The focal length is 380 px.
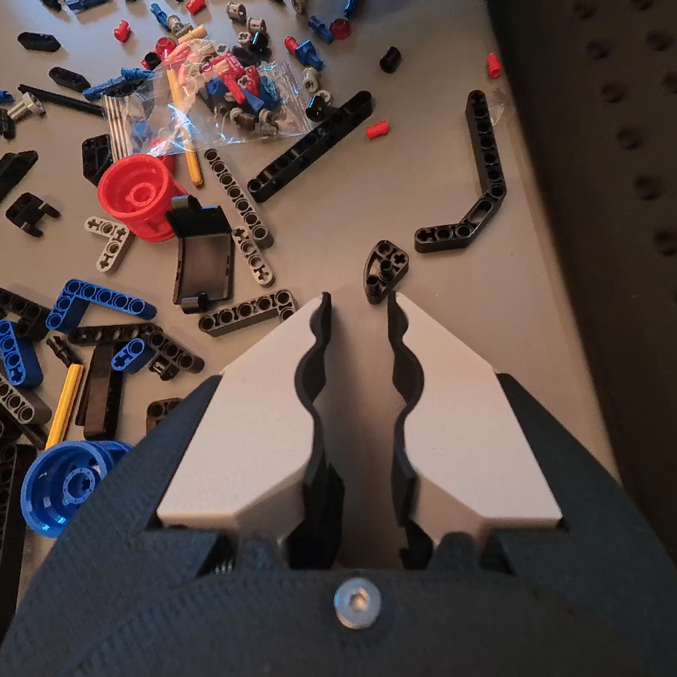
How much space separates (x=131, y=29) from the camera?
0.22 m

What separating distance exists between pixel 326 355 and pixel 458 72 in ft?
0.49

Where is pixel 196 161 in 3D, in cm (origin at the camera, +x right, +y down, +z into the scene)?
(-6.6, -8.4, 18.5)

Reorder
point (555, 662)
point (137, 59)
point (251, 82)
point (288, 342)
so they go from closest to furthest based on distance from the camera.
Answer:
point (555, 662) → point (288, 342) → point (251, 82) → point (137, 59)

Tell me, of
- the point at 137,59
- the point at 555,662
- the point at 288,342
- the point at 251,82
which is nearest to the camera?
the point at 555,662

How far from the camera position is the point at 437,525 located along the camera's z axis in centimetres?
6.8

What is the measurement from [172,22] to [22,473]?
0.23 metres

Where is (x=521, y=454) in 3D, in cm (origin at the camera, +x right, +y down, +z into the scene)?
(3.6, 2.2, 7.2)

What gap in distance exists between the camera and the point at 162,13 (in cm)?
21.1

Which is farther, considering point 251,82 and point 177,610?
point 251,82

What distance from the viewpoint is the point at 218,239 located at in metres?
0.17

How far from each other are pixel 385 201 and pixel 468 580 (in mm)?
149

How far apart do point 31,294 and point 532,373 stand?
21.7 cm

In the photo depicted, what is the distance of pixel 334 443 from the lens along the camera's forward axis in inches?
5.61

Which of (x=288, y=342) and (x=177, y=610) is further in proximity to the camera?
(x=288, y=342)

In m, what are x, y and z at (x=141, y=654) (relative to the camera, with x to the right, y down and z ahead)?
(-0.023, 0.037, 0.046)

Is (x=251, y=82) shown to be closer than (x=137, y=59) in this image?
Yes

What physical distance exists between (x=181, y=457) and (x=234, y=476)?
0.01 meters

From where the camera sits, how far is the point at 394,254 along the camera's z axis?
0.15 m

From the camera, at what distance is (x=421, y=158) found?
0.554 ft

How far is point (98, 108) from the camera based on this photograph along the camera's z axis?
199 millimetres

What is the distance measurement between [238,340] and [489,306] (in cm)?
10.2

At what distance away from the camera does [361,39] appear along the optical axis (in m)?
0.19
